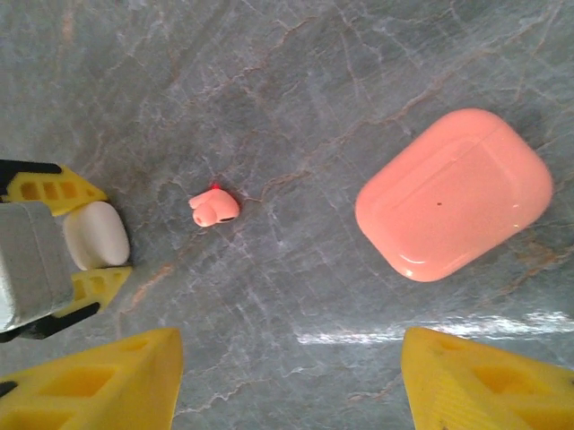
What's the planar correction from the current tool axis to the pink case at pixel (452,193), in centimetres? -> right by 5.2 centimetres / up by 2.8 centimetres
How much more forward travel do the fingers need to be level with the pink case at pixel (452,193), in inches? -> 1.4 inches
